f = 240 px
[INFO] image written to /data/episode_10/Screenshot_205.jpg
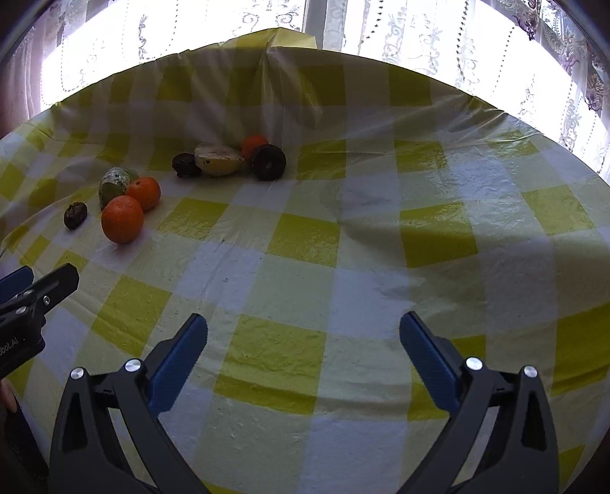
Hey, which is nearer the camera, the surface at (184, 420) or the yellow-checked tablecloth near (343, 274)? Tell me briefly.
Should be the surface at (184, 420).

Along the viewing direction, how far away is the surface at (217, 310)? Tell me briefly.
The camera is 146 mm from the surface at (217, 310).

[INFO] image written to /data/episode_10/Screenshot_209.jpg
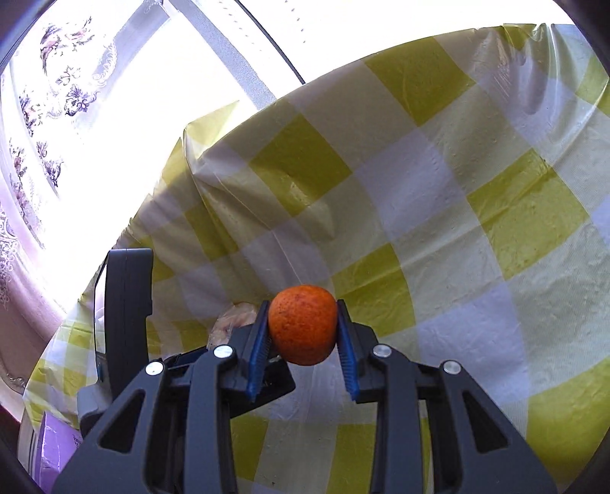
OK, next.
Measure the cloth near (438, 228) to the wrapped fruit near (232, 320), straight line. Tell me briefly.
approx 188 mm

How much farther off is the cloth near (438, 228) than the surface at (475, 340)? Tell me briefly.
36 mm behind.

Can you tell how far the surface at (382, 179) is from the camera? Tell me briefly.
That's 143 mm.

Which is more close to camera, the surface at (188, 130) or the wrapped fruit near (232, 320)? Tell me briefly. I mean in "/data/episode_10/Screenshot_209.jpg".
The surface at (188, 130) is nearer the lens.

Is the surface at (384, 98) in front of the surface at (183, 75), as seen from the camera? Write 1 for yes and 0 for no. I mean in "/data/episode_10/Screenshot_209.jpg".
1

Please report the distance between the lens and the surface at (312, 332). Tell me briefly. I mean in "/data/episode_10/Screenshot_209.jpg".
94 mm from the camera.

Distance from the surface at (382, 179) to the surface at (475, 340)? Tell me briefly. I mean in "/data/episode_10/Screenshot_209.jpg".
About 112 mm, straight-line.

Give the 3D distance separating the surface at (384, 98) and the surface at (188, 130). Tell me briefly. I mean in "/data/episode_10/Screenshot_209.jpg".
roughly 152 mm

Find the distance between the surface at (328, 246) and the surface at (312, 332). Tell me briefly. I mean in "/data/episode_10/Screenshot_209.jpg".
Around 92 mm.

